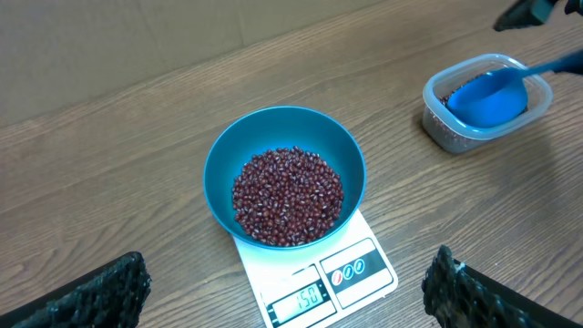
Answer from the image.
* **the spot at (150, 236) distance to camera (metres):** 0.379
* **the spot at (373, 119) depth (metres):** 0.469
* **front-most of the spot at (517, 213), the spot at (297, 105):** spot at (517, 213)
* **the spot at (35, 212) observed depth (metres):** 0.401
